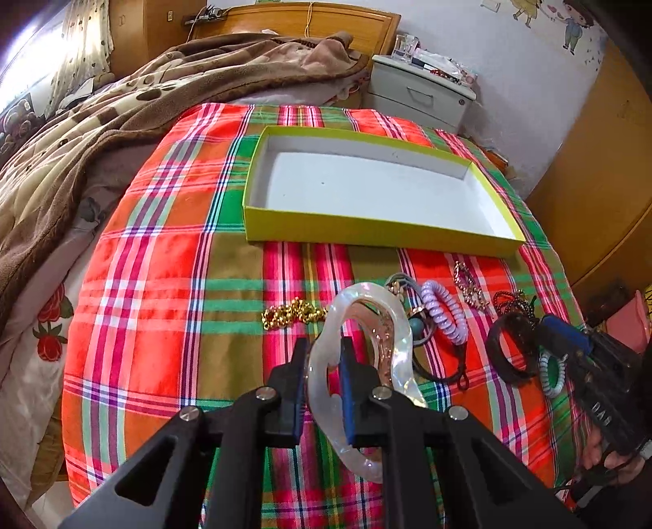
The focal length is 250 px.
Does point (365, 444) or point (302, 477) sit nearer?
point (365, 444)

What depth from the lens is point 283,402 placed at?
0.240ft

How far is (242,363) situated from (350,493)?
105mm

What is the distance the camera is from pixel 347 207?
0.731 feet

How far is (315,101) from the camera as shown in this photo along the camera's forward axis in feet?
1.881

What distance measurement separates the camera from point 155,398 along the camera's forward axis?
0.116m

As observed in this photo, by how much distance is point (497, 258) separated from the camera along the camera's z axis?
22.9cm

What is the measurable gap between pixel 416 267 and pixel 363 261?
4.7cm

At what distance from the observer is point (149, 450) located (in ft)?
0.146

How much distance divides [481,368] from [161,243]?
276mm

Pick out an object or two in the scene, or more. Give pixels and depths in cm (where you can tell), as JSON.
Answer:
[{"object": "shallow yellow-green cardboard box", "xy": [379, 234], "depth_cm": 18.7}, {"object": "white nightstand", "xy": [420, 97], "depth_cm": 69.2}, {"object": "brown blanket", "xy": [101, 121]}, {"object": "pearly translucent bangle", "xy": [366, 325]}]

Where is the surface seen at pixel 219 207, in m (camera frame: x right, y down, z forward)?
(-0.093, -0.065, 0.206)

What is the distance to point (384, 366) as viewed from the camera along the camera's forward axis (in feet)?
0.386

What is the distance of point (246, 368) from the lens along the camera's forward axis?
0.141 meters

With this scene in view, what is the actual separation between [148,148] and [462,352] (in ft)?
1.731

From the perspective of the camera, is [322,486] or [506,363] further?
[506,363]

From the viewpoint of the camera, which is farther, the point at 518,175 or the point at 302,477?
the point at 518,175

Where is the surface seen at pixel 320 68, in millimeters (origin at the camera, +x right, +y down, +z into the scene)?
(-5, -676, 590)
